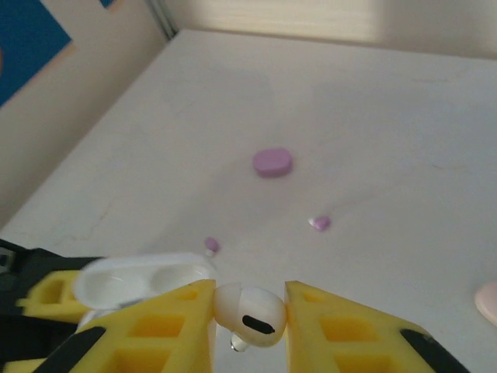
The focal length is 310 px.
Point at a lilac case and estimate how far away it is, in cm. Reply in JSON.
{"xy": [272, 162], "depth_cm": 46.7}
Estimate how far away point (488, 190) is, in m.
0.382
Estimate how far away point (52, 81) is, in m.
0.630
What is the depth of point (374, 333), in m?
0.063
